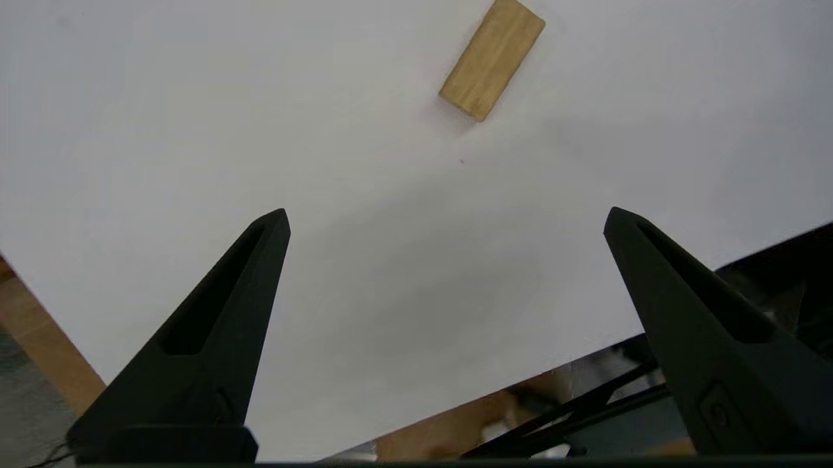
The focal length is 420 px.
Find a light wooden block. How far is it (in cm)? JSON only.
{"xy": [510, 28], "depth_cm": 21.8}
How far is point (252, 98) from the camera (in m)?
0.262
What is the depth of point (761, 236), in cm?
27.4
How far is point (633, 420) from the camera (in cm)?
31.9
